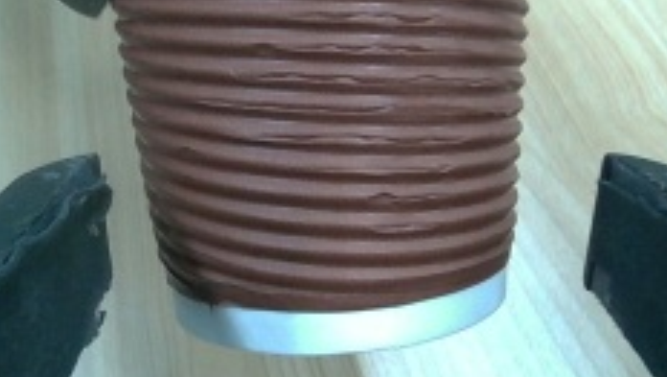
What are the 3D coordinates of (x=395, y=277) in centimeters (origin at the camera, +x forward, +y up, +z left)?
(11.2, -1.6, -1.1)

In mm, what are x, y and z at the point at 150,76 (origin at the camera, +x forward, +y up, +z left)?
(96, 18, 29)

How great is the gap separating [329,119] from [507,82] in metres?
0.030

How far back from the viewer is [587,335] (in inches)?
7.75

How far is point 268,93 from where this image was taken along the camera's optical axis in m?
0.090

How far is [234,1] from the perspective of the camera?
0.086m

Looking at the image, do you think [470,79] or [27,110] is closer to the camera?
[470,79]

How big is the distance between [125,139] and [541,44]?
17.8cm

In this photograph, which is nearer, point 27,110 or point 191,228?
point 191,228

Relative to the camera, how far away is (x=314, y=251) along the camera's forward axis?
9.6cm

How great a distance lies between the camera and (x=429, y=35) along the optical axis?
3.54 inches

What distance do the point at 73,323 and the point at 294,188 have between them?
0.116ft

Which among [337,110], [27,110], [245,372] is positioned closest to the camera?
[337,110]

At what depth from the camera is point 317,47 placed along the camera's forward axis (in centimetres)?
8.7

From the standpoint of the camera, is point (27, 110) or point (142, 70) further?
point (27, 110)

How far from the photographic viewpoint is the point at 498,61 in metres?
0.097

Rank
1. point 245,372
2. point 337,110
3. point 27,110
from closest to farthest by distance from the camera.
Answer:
point 337,110 → point 245,372 → point 27,110

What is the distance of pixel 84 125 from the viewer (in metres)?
0.249

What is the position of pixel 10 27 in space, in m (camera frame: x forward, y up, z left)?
(0.285, 0.077, 0.154)

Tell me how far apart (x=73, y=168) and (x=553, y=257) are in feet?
0.552

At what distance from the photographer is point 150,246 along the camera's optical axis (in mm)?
216

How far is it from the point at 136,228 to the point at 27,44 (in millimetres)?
122

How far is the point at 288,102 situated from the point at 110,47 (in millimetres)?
214
